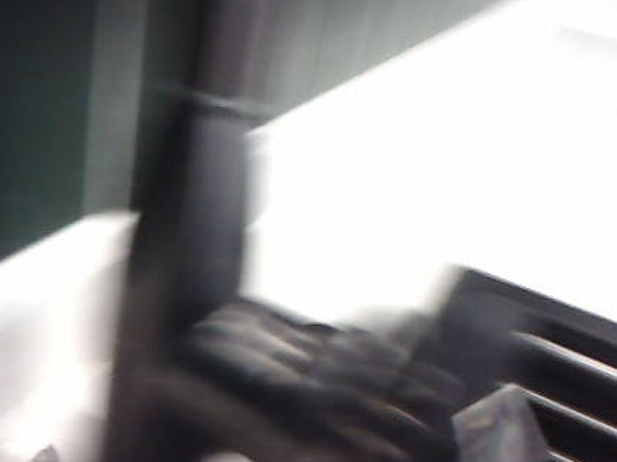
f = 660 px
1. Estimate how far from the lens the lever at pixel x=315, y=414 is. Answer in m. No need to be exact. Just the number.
0.15
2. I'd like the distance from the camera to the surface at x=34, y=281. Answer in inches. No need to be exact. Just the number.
9
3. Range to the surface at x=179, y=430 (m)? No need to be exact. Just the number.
0.17
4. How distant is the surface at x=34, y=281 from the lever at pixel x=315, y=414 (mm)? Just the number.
125
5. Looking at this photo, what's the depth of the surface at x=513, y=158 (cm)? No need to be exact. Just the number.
60
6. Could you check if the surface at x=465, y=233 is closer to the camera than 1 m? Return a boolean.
true
